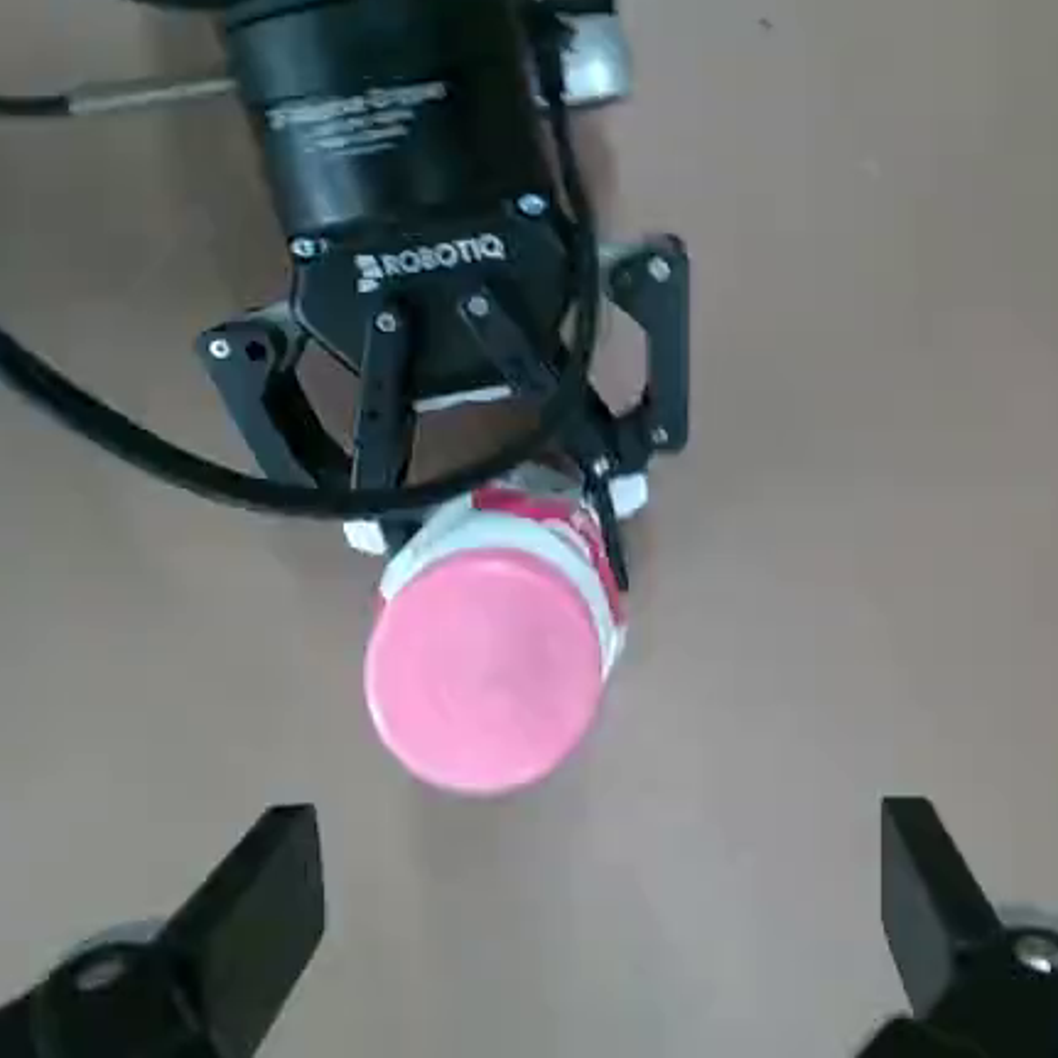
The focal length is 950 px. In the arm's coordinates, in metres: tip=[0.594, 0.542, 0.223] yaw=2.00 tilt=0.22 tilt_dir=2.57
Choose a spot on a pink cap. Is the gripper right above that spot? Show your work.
Pink cap: pixel (487, 654)
Where the gripper would land: (540, 617)
Offset right in the image ≈ -0.020 m
Offset up in the image ≈ 0.022 m, after correcting for the viewing angle (in raw pixels, the point is below the landing spot)
Image right, in the arm's axes = (cos(yaw), sin(yaw)) = (cos(2.00), sin(2.00)) = (-0.416, 0.909)
Image up, in the arm's axes = (-sin(yaw), cos(yaw)) = (-0.909, -0.416)
Move = offset right * image right + offset up * image up = -0.020 * (-0.416, 0.909) + 0.022 * (-0.909, -0.416) = (-0.012, -0.027) m
Target = tip + move = (0.594, 0.542) + (-0.012, -0.027) = (0.582, 0.515) m
Distance to move = sqrt((-0.012)^2 + (-0.027)^2) = 0.030 m
Lined up (within 0.02 m)? 0.030 >= 0.02, so no
